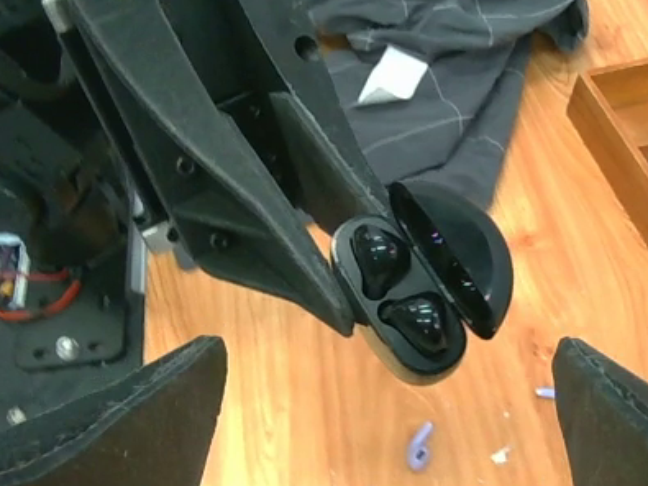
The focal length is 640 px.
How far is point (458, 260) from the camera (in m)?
0.161
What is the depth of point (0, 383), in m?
0.419
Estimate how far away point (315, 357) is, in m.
0.443
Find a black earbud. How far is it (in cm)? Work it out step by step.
Position in the image: (381, 253)
Edges: (375, 227), (390, 290)
Apparent span = √((390 − 375)² + (290 − 227)²) = 65 px
Physical span ≈ 1.7 cm
Depth = focal length × physical span / apparent span = 640 × 1.7 / 65 = 16.7 cm
